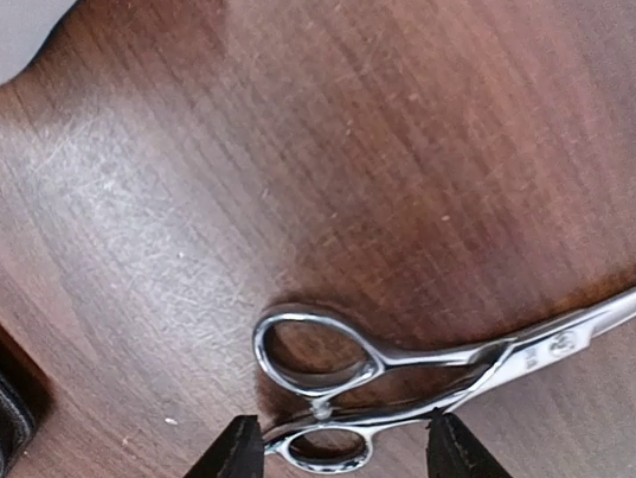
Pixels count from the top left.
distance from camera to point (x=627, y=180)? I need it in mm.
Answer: Its depth is about 77 mm.
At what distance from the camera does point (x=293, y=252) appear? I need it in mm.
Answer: Close to 87 mm.
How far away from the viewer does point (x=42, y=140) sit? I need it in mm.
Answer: Maybe 83 mm.
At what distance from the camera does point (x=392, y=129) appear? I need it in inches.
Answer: 3.1 in from the camera.
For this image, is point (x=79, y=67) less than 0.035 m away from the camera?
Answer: No.
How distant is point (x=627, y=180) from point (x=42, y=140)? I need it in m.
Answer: My estimate is 0.146 m.
